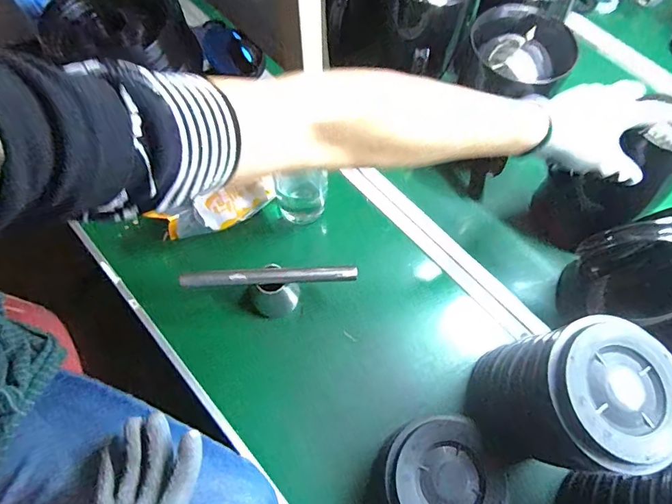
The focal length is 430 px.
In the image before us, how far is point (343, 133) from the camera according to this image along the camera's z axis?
0.951 ft

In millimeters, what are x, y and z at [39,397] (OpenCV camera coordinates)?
(-306, 151, 461)

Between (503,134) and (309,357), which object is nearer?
(503,134)

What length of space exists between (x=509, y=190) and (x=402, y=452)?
1.349 feet

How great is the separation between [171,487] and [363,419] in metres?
0.215

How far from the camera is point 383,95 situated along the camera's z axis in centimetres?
30.7

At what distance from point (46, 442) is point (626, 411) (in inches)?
20.98

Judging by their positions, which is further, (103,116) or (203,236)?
(203,236)

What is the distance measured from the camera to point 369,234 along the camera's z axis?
1.989 feet

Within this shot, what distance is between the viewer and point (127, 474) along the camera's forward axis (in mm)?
389

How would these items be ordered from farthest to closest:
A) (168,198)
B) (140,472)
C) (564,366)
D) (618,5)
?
(618,5), (140,472), (564,366), (168,198)

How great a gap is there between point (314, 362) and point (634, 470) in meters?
0.334

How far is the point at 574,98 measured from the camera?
42.3 cm

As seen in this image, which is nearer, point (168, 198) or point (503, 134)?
point (168, 198)

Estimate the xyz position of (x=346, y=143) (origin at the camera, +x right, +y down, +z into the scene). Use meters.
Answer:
(0.008, -0.076, 0.301)

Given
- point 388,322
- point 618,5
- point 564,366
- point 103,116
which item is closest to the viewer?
point 103,116

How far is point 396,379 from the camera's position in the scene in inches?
20.23

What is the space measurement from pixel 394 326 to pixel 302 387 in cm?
13.7

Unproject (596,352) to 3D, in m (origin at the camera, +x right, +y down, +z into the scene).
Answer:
(0.219, 0.084, 0.347)

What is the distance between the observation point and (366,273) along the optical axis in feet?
1.895

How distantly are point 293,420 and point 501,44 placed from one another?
1.730ft

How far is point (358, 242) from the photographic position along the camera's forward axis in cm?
59.6

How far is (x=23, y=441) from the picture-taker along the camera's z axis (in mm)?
438
